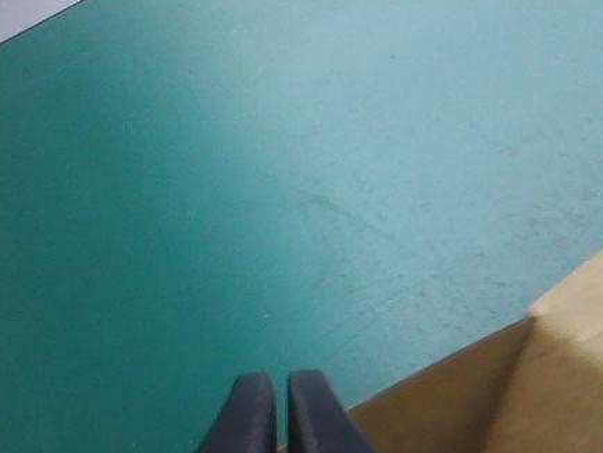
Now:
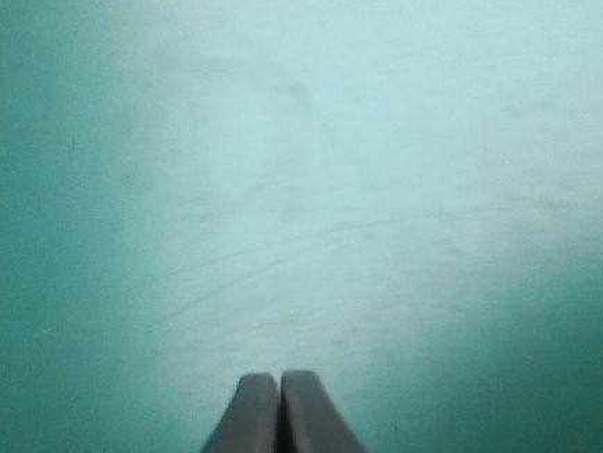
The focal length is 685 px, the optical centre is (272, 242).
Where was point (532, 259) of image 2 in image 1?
[571, 270]
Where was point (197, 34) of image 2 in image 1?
[237, 178]
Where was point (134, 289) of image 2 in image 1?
hidden
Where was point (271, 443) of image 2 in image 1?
on the gripper
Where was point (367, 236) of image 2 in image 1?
[414, 295]
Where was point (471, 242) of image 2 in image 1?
[509, 272]
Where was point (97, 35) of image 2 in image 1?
[165, 206]
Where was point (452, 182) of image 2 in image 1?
[477, 226]
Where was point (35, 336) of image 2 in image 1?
[172, 452]
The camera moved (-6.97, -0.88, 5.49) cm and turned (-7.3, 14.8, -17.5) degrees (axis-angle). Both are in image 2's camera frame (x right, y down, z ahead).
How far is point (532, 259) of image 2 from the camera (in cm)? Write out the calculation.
Match in image 1: (571, 270)
Lens distortion: small
With the camera's turn undone = (571, 270) rotated by (7.3, -14.8, 17.5) degrees = (372, 241)
Disparity in x = 372 - 532 = -160 px
Pixels from centre = 372 - 272 = 100 px
Depth = (focal length × move right - pixels from centre × move ahead) / disparity = (685 × (-6.97) - 100 × 5.49) / (-160) = (-4774.45 - 549) / (-160) = -5323.45 / (-160) = 33.3 cm
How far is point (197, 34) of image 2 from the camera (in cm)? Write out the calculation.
Match in image 1: (237, 178)
Lens distortion: small
With the camera's turn undone = (237, 178) rotated by (7.3, -14.8, 17.5) degrees = (90, 48)
Disparity in x = 90 - 197 = -107 px
Pixels from centre = 90 - 272 = -182 px
Depth = (focal length × move right - pixels from centre × move ahead) / disparity = (685 × (-6.97) - (-182) × 5.49) / (-107) = (-4774.45 - (-999.18)) / (-107) = -3775.27 / (-107) = 35.3 cm
